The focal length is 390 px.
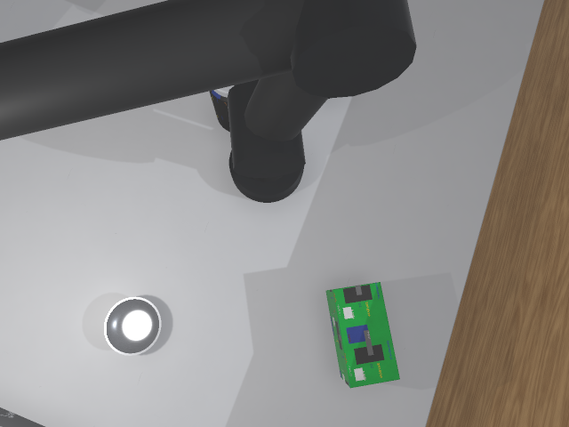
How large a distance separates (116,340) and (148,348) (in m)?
0.053

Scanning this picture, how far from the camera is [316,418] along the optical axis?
0.559 metres

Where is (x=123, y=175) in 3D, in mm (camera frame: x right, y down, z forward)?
(-261, -61, 626)

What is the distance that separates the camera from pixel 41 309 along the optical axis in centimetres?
57.8

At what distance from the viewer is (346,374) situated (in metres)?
0.517

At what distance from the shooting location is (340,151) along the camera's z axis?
64.7cm

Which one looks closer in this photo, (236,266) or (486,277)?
(236,266)

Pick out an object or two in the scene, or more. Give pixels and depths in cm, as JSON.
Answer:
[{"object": "bowl", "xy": [132, 326], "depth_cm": 57.4}, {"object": "box", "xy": [362, 334], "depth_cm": 51.5}]

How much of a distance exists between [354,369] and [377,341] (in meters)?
0.048

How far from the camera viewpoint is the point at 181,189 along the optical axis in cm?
62.4

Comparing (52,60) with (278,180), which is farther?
(278,180)

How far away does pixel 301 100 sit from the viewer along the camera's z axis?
14.13 inches

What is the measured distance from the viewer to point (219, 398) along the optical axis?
56.0 cm

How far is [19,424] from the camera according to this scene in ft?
1.720

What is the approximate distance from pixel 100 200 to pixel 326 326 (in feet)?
1.331

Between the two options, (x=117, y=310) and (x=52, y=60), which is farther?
(x=117, y=310)

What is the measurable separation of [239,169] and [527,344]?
1.745 feet

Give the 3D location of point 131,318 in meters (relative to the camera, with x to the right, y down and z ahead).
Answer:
(-0.228, 0.156, 0.576)
